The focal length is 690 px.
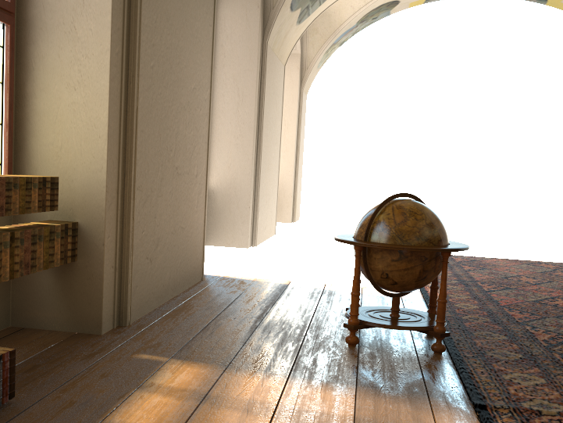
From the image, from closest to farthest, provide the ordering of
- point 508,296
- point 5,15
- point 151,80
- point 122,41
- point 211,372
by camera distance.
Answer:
1. point 211,372
2. point 5,15
3. point 122,41
4. point 151,80
5. point 508,296

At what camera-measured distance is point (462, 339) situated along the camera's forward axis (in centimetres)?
689

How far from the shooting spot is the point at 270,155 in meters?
15.8

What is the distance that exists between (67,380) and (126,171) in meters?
2.33

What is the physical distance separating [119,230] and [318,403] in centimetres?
282

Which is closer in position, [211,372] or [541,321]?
[211,372]

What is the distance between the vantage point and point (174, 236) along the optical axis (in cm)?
821

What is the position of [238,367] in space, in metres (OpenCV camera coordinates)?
(-0.34, 1.25, 5.49)

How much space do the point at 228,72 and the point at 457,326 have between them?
8148 mm

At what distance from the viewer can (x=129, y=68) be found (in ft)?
21.4

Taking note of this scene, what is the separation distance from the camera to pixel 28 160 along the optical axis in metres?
6.28

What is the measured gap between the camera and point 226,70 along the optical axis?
13951mm

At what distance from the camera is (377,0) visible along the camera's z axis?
20407 mm

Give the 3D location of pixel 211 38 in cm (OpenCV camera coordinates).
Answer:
(-96, -234, 947)

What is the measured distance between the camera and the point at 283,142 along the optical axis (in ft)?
71.5

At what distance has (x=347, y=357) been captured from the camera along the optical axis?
6.03m

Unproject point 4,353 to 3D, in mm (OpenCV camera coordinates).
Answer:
(-1739, 886, 4241)

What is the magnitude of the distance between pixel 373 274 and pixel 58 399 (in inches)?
125

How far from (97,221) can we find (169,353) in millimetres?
1387

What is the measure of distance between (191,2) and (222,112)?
18.5 ft

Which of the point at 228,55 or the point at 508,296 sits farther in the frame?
the point at 228,55

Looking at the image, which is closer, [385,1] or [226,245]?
[226,245]

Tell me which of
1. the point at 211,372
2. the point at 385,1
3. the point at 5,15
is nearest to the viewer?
the point at 211,372
